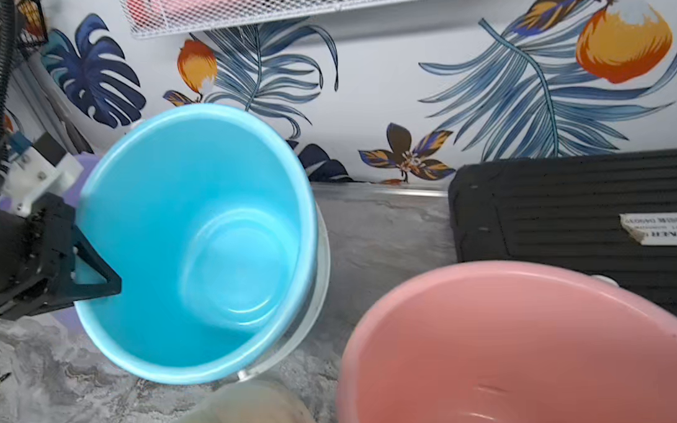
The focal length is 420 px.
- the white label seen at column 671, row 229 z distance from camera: 50.5 centimetres
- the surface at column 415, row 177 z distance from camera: 71.9 centimetres
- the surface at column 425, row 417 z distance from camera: 42.3 centimetres
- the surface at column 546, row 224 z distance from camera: 51.9 centimetres
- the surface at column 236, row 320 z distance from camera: 38.7 centimetres
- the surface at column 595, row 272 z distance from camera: 47.3 centimetres
